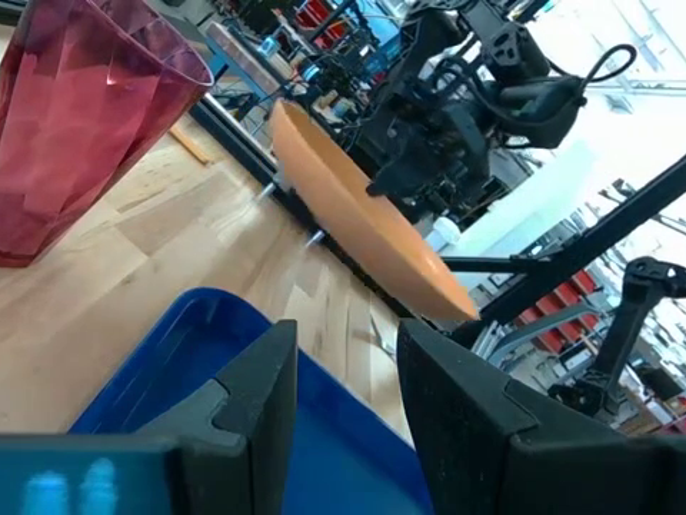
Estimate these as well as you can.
What's the depth of the spot at (126, 130) in this frame? Reply in plain English.
That's 8.8 inches.
Tell me the distance between the spot at (546, 199) and the spot at (235, 212). Reply in plain English.
Straight line: 183.9 inches.
What's the camera depth reading for the spot at (656, 477)? Reply in plain English.
Depth: 1.5 inches.
